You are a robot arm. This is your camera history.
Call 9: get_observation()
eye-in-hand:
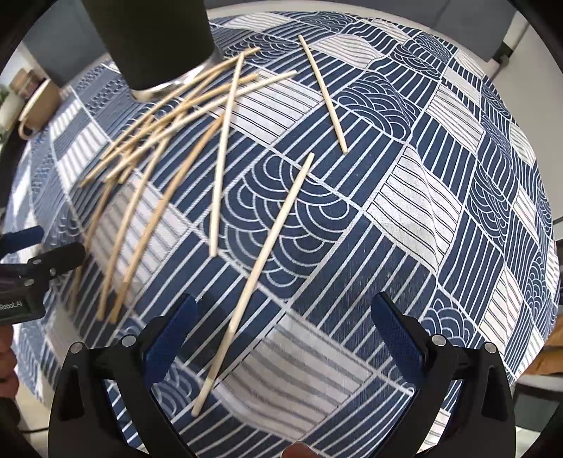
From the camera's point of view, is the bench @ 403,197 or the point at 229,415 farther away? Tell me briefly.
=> The bench @ 403,197, I'd say.
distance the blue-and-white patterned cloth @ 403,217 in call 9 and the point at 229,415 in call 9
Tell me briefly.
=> Around 0.176 m, point to point.
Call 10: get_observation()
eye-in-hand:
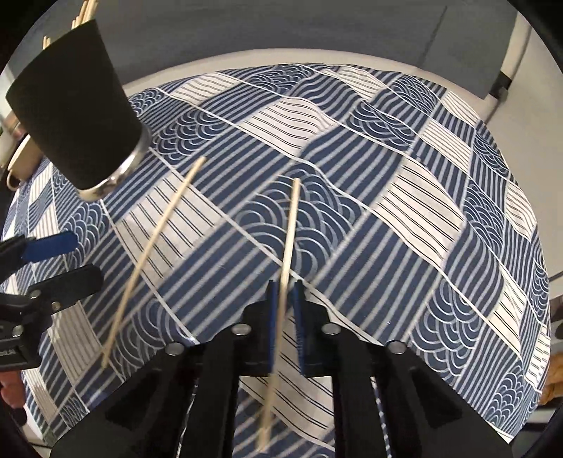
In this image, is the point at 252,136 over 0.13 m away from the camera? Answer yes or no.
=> Yes.
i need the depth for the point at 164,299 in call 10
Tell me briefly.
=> About 0.126 m from the camera.
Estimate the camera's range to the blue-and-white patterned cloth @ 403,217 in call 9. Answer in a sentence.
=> The depth is 0.130 m.
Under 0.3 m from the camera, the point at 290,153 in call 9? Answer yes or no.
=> Yes.
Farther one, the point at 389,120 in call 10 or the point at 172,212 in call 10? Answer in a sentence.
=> It's the point at 389,120 in call 10.
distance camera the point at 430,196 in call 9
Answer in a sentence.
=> That's 0.135 m.
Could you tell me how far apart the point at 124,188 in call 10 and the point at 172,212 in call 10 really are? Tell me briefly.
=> 0.072 m
